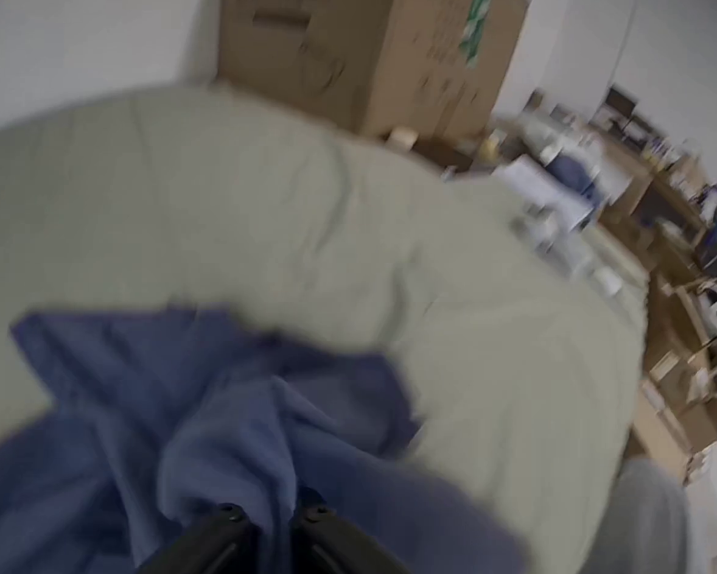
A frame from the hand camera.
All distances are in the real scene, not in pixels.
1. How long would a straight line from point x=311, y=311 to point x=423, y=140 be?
Straight line: 622 millimeters.
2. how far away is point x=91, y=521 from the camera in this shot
Point x=91, y=521 sits about 105 millimeters away.
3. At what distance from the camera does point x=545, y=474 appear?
Looks like 225 millimeters.
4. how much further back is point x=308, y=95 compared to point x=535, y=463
Around 442 millimeters deeper.
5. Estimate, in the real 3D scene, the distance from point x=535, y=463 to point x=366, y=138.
It comes to 600 millimeters.
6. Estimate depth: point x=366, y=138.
Estimated at 645 millimeters.
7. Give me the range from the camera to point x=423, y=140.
It's about 745 millimeters away.
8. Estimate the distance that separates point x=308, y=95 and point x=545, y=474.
Best guess: 746 millimeters.
